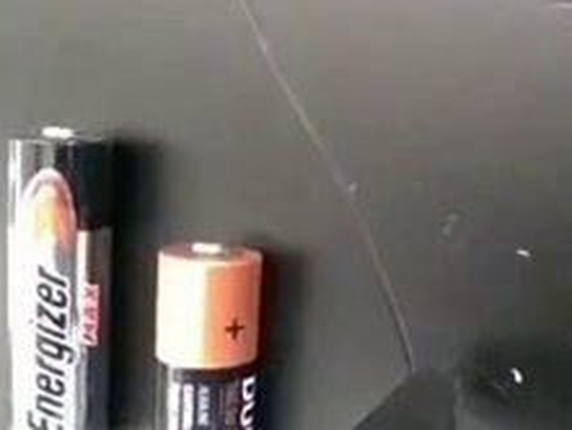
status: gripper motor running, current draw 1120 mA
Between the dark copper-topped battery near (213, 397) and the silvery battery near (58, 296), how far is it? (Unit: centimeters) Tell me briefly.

About 2.8 cm apart.

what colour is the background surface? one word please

grey

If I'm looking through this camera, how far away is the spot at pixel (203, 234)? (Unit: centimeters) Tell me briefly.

Roughly 12.6 cm from the viewpoint.

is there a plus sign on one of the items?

yes, there's a plus sign on one of them.

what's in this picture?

two batteries stand side by side at the left of a scuffed dark grey surface with a thin pale line running across it.

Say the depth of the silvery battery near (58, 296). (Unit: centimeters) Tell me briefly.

Roughly 12.9 cm.

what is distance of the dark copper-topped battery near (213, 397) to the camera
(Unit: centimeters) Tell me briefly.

Roughly 11.9 cm.

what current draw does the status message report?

the reported current draw is 1120 mA.

